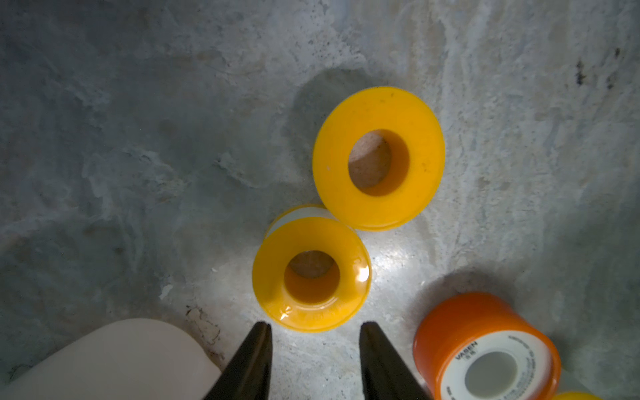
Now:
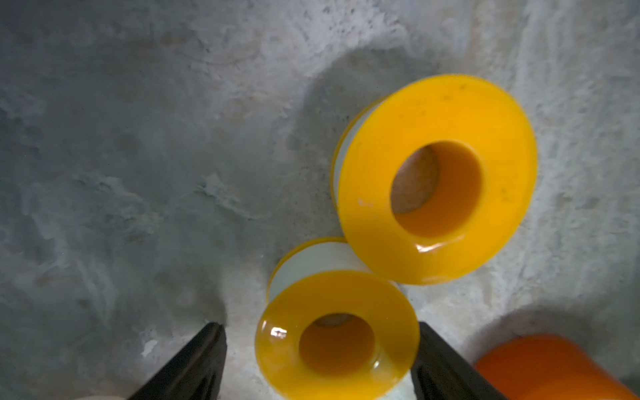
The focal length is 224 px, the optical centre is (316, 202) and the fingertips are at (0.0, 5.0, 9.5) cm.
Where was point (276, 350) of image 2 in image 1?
[266, 281]
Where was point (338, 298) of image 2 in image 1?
[312, 238]
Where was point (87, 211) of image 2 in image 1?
[130, 177]
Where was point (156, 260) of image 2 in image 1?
[178, 217]
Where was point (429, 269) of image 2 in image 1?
[375, 218]
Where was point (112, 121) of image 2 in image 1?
[156, 111]
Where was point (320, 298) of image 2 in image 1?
[299, 238]
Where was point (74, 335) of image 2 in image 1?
[107, 278]
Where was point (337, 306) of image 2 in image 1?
[311, 245]
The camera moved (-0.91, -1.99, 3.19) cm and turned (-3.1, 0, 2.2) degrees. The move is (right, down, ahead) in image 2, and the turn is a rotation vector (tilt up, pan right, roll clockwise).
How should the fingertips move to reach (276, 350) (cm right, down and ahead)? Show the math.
Same point in image 1: (266, 281)
Lens distortion: small
With the camera's turn undone = (266, 281) rotated by (3.1, 0, -2.2) degrees = (270, 269)
Disparity in y = 269 − 350 = -81 px
Pixels from centre = 269 − 202 = 67 px
Depth = (focal length × move down − pixels from centre × move ahead) ÷ disparity = (224 × (-1.99) − 67 × 3.19) ÷ (-81) = (-445.76 − 213.73) ÷ (-81) = -659.49 ÷ (-81) = 8.1 cm
Right of the camera ≈ -1.5 cm
Down from the camera ≈ 5.0 cm
Offset = (right, down, depth) − fingertips = (-1.5, 5.0, 8.1) − (0.0, 5.0, 9.5) = (-1.5, 0.0, -1.4) cm
Is that point where the fingertips would close? yes
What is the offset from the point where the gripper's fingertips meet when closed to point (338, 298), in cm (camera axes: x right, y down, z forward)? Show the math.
Same point in image 1: (312, 238)
Lens distortion: small
With the camera's turn undone = (312, 238) rotated by (3.1, 0, -2.2) degrees = (313, 226)
Disparity in y = 226 − 298 = -72 px
Pixels from centre = 226 − 202 = 24 px
Depth = (focal length × move down − pixels from centre × move ahead) ÷ disparity = (224 × (-1.99) − 24 × 3.19) ÷ (-72) = (-445.76 − 76.56) ÷ (-72) = -522.32 ÷ (-72) = 7.3 cm
Right of the camera ≈ 0.7 cm
Down from the camera ≈ 2.9 cm
Offset = (right, down, depth) − fingertips = (0.7, 2.9, 7.3) − (0.0, 5.0, 9.5) = (0.7, -2.1, -2.2) cm
Is that point where the fingertips would close? no
